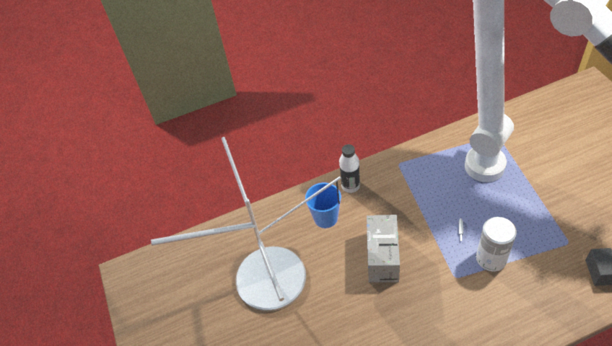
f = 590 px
What's the depth of the can at pixel (496, 244) in this frame?
A: 2.12 m B: 1.19 m C: 3.79 m
Answer:
B
In the actual world, the box at pixel (382, 249) is how far from the can at pixel (496, 244)?
A: 0.46 m B: 0.23 m C: 0.33 m D: 0.16 m
Answer:
B
distance camera the cup at pixel (323, 204)
A: 2.68 m B: 1.27 m
Answer:
B
camera to the box at pixel (382, 249) distance pls
A: 0.66 m B: 2.36 m C: 0.35 m D: 1.25 m
Answer:
D
Which object lies further away from the lens, the spot at (473, 259) or the spot at (27, 292)?
A: the spot at (27, 292) B: the spot at (473, 259)
Answer:
A
